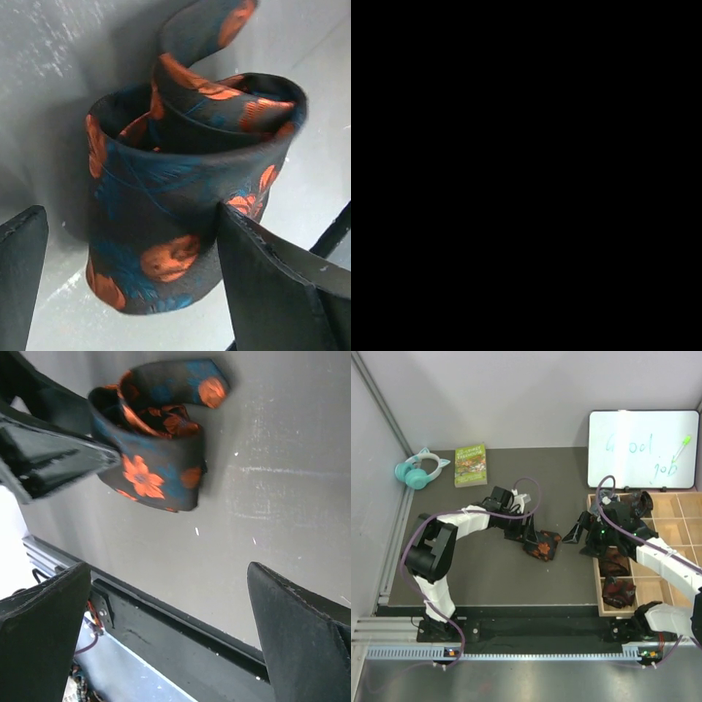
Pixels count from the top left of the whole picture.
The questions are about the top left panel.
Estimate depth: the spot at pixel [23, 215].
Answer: about 12.6 cm
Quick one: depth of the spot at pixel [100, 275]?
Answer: about 14.5 cm
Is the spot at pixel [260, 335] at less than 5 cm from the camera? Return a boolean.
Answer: false
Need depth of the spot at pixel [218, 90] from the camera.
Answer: about 12.9 cm
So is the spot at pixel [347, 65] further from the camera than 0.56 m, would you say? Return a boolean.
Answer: false
